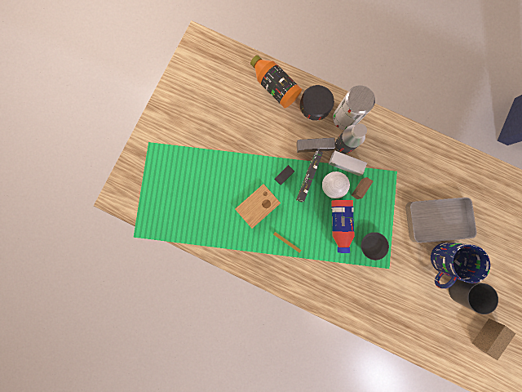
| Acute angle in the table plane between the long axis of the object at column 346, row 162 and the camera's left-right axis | 21° |
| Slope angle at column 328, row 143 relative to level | 1° |
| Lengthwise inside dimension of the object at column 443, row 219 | 6.0 in |
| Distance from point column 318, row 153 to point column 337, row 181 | 3.3 in |
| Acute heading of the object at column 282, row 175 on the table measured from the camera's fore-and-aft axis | 49° |
